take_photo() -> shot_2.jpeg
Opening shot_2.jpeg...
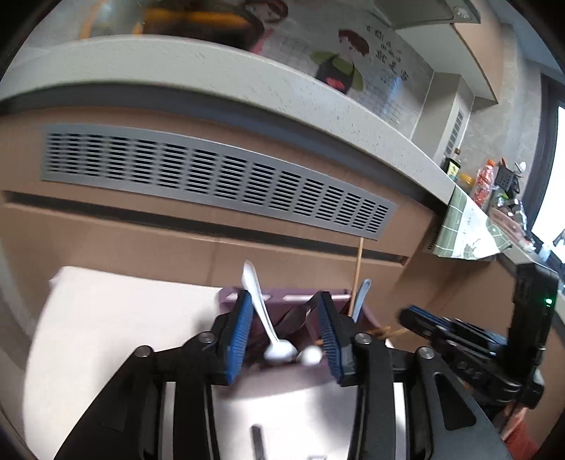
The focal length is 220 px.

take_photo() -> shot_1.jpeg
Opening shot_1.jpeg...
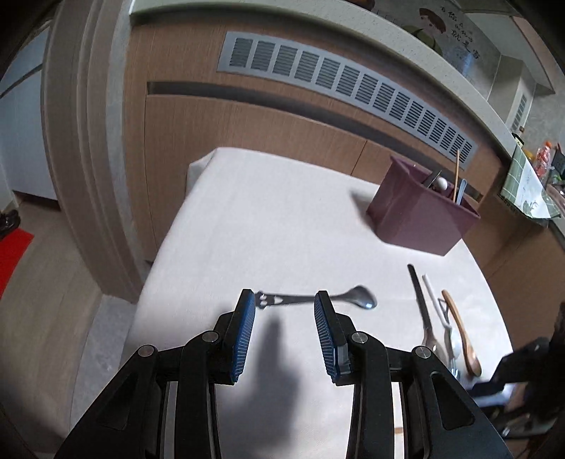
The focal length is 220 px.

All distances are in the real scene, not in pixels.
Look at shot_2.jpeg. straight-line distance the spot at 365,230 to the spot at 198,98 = 13.2 in
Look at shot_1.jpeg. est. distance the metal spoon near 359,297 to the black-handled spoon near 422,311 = 3.7 in
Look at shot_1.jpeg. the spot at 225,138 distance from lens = 14.6 in
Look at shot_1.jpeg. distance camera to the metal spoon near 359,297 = 8.3 in
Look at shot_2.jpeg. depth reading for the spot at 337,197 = 12.5 in
